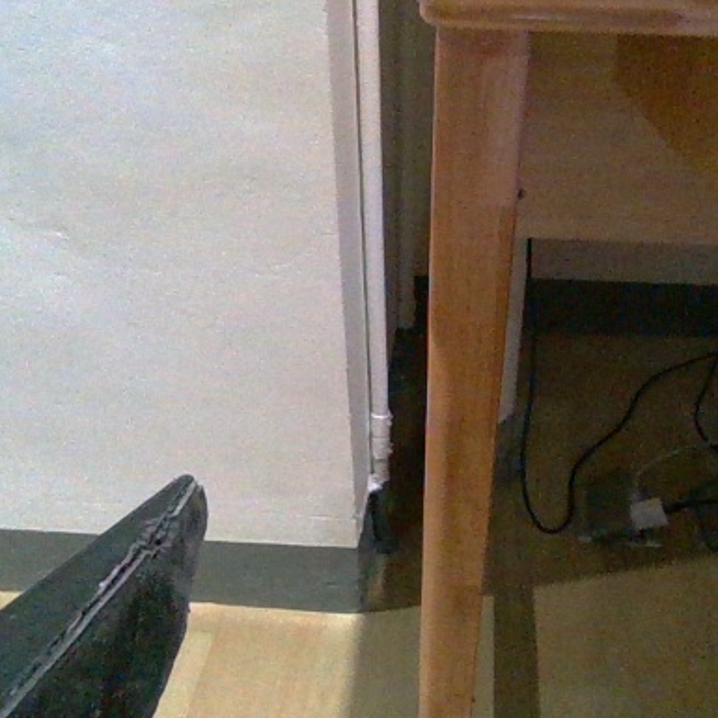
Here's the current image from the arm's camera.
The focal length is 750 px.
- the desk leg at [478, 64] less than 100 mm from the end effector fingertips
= nope
